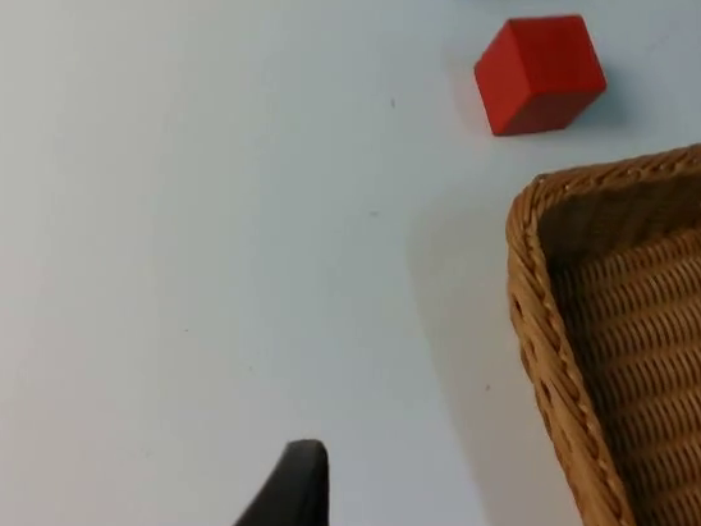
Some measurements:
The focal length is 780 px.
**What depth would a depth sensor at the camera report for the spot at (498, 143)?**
18.7 inches

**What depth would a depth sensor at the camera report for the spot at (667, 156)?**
16.1 inches

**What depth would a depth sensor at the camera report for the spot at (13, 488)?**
13.6 inches

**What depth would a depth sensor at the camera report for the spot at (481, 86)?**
18.7 inches

